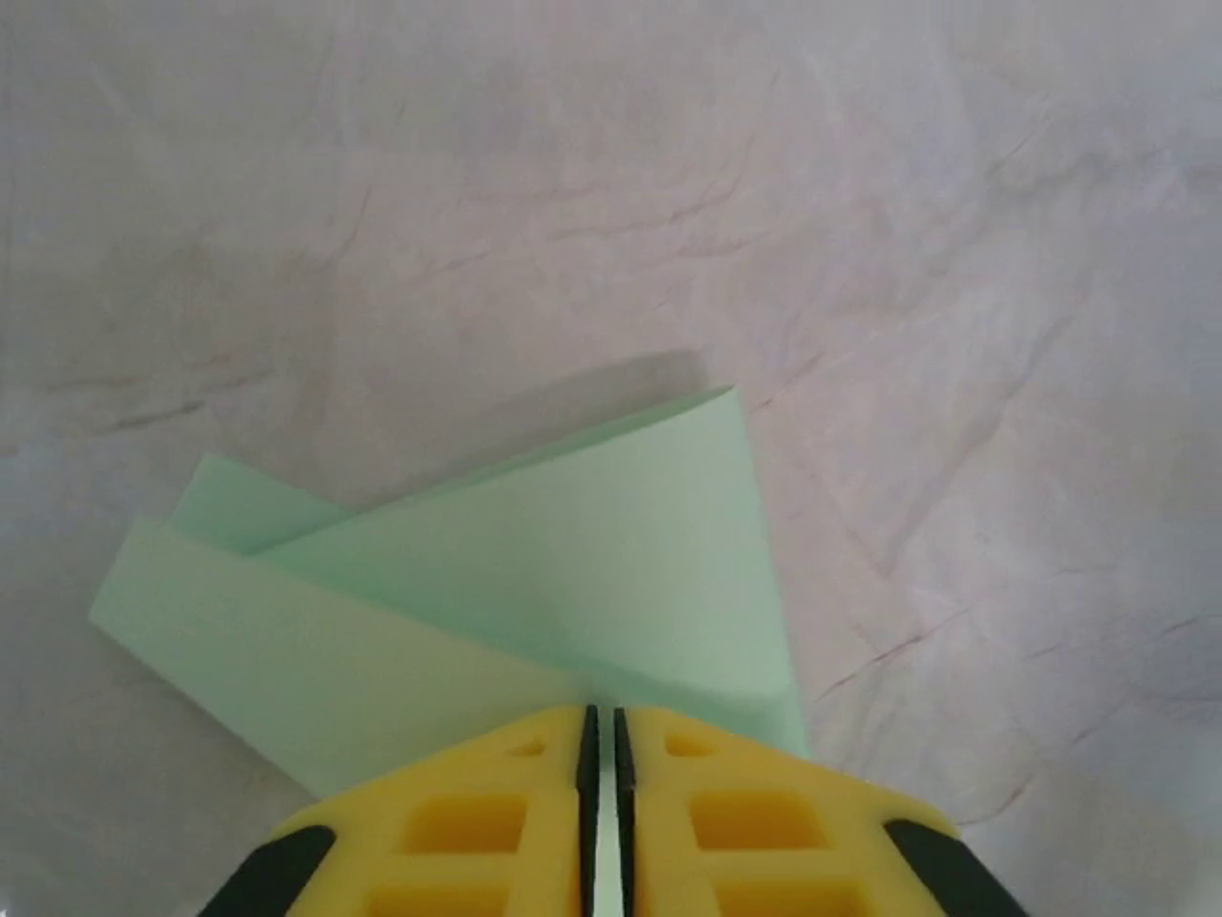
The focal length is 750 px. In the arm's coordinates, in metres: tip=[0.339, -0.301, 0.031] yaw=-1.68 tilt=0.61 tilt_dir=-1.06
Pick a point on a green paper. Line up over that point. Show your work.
Green paper: at (556, 575)
Spot straight below the gripper: (569, 713)
Offset right in the picture ≈ -0.001 m
Offset up in the picture ≈ 0.020 m
Picture right, in the arm's axes = (cos(yaw), sin(yaw)) = (cos(-1.68), sin(-1.68)) = (-0.109, -0.994)
Picture up, in the arm's axes = (-sin(yaw), cos(yaw)) = (0.994, -0.109)
Move = offset right * picture right + offset up * picture up = -0.001 * (-0.109, -0.994) + 0.020 * (0.994, -0.109) = (0.020, -0.001) m
New position = tip + move = (0.339, -0.301) + (0.020, -0.001) = (0.359, -0.302) m
Distance to move = sqrt(0.020^2 + (-0.001)^2) = 0.02002 m
Lined up to begin with (within 0.02 m)? 0.02002 >= 0.02, so no
